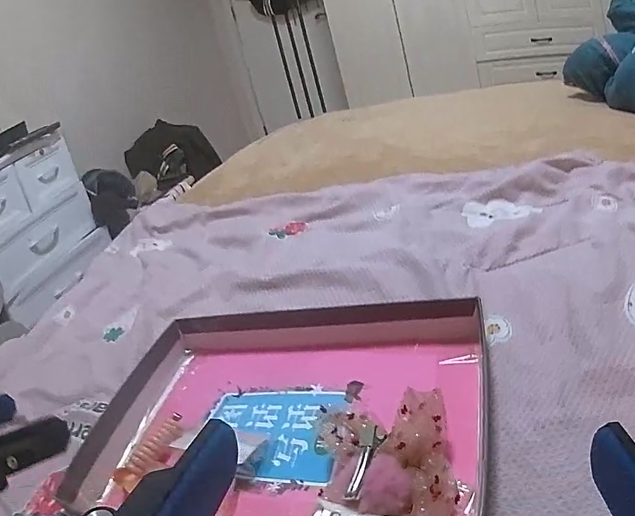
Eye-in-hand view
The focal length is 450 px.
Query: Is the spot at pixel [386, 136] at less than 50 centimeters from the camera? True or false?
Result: false
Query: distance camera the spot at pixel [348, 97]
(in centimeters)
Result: Approximately 265.8 centimeters.
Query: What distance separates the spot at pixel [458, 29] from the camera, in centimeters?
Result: Maybe 227.0 centimeters.
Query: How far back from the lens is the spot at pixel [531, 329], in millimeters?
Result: 326 millimeters, roughly.
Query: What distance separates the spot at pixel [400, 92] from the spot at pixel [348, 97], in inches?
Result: Just about 12.6 inches.
